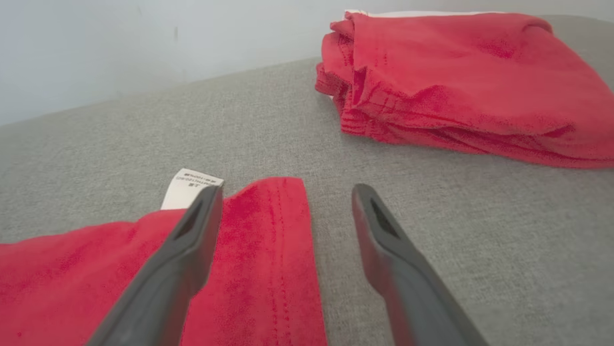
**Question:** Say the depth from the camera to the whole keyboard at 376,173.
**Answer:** not found

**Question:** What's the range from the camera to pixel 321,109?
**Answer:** 21.5 cm

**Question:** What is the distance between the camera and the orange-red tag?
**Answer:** orange-red tag not found

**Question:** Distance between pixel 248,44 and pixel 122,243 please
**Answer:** 33.6 cm

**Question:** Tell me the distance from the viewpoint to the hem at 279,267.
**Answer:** 12.9 cm

